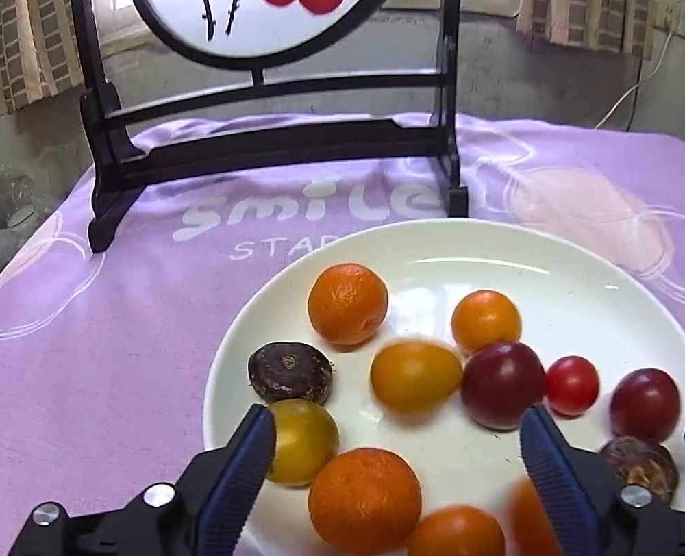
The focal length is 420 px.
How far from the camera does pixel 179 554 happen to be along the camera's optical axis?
62 millimetres

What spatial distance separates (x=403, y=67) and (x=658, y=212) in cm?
74.6

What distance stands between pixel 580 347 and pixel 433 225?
0.412ft

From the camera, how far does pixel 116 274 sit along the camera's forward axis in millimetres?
317

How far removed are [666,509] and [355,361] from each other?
18.3 cm

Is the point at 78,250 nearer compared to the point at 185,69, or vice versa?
the point at 78,250

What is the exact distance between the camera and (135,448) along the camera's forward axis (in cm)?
19.6

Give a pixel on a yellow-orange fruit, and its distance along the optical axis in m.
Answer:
[415, 377], 0.172 m

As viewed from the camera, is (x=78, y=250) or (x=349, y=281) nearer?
(x=349, y=281)

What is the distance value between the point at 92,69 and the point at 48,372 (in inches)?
11.07

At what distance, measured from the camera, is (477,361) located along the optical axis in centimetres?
17.8

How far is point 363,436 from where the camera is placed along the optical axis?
0.630 feet

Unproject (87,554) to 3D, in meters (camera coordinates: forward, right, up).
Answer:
(0.062, -0.056, -0.055)

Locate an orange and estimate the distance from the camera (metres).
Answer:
(530, 516), 0.125 metres

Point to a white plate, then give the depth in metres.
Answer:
(643, 294), 0.206 metres

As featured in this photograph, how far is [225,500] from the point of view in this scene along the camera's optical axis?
7.9 cm

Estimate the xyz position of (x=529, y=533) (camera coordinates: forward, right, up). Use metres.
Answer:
(0.123, 0.066, -0.094)

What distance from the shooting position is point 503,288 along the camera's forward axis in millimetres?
257

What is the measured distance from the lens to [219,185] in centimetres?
41.2
